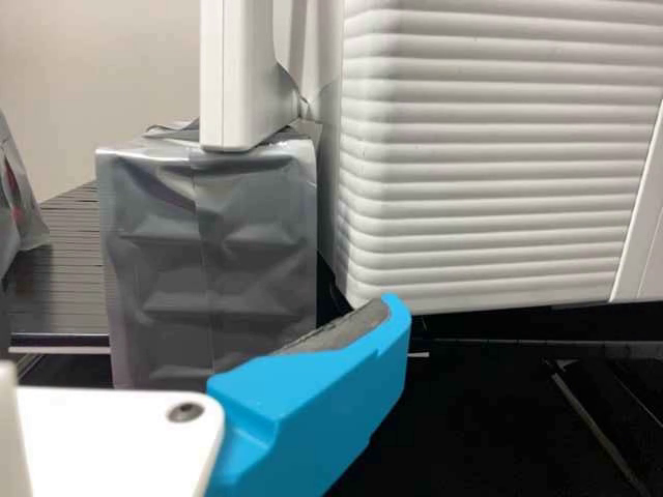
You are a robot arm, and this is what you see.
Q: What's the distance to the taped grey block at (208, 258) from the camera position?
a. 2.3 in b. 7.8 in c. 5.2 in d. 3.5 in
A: b. 7.8 in
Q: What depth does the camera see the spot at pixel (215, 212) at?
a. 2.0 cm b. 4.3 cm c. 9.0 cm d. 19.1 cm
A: d. 19.1 cm
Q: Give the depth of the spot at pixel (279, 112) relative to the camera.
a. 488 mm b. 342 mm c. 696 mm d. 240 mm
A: d. 240 mm
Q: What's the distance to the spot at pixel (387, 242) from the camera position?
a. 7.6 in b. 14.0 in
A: a. 7.6 in
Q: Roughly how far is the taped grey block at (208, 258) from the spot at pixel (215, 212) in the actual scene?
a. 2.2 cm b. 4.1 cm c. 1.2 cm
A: a. 2.2 cm
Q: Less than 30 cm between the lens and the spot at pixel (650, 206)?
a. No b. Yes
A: b. Yes
